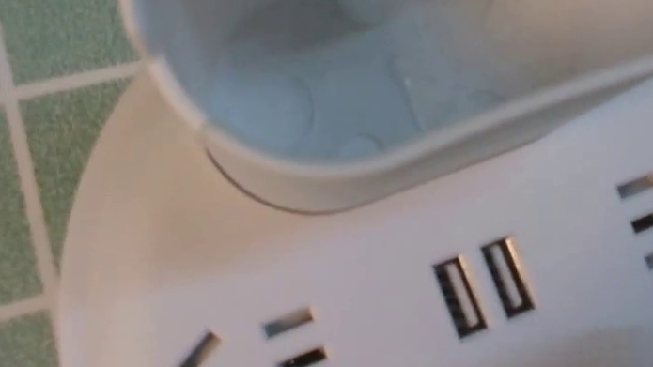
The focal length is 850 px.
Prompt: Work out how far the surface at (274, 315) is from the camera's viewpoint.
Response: 130mm or so.

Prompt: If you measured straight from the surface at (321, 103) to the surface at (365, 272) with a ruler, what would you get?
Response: They're about 28mm apart.

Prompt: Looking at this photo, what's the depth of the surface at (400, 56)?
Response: It's 138mm away.

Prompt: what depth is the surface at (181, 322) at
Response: Somewhere near 130mm.

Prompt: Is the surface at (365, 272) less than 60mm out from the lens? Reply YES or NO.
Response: NO

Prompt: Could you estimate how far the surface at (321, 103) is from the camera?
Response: Depth: 137mm.

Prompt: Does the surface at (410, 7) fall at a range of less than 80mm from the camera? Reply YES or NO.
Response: NO

